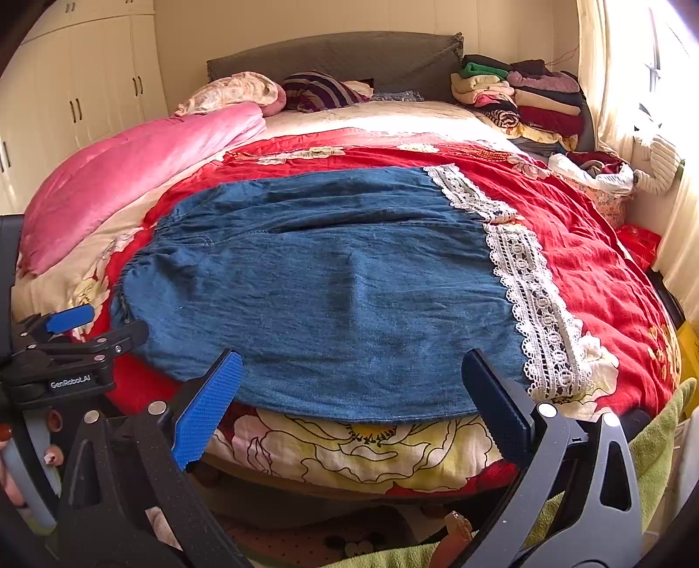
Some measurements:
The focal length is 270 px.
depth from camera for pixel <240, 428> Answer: 17 centimeters.
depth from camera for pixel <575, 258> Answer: 25 centimeters.
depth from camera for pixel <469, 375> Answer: 10 centimeters.
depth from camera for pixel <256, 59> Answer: 157 centimeters.
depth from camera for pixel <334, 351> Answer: 20 centimeters.
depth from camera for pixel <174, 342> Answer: 20 centimeters.
